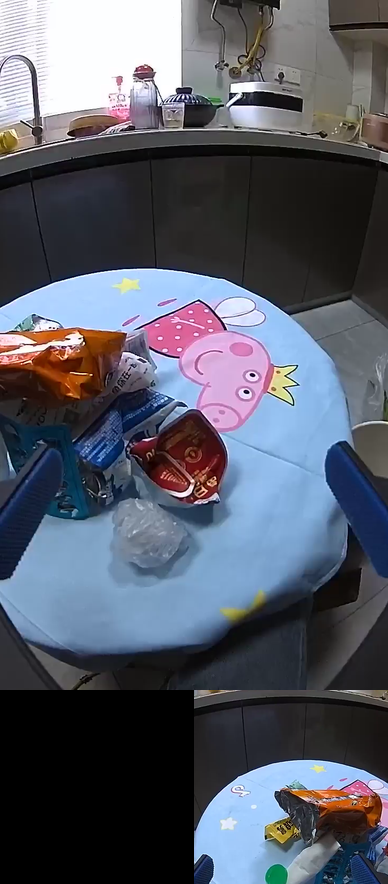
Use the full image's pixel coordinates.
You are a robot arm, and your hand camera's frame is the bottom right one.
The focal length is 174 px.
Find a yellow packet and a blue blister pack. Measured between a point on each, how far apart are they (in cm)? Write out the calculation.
Yellow packet: pixel (281, 831), depth ≈ 30.7 cm
Blue blister pack: pixel (334, 873), depth ≈ 22.4 cm
Offset across the image ≈ 9.1 cm
Depth offset = 30.7 - 22.4 = 8.3 cm
Straight-line distance = sqrt(offset across the image^2 + depth offset^2) = sqrt(9.1^2 + 8.3^2) = 12.3 cm
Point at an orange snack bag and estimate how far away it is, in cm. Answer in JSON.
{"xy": [344, 811], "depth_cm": 18.3}
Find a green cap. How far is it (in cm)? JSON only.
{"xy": [276, 877], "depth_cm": 25.6}
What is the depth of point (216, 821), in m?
0.358
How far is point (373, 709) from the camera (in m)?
0.948
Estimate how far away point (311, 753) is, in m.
1.020
